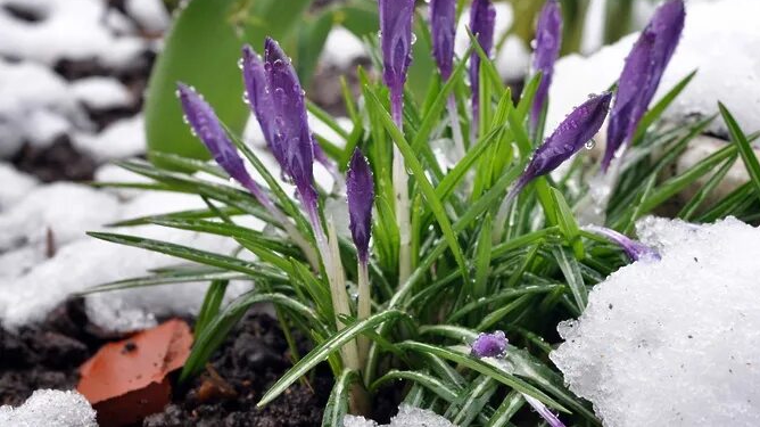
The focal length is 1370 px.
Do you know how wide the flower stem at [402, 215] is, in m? 0.003 m.
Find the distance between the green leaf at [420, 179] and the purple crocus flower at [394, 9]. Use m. 0.039 m.
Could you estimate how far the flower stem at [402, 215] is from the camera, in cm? 32.5 cm.
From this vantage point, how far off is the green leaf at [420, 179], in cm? 31.0 cm.
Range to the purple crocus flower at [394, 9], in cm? 30.3 cm.
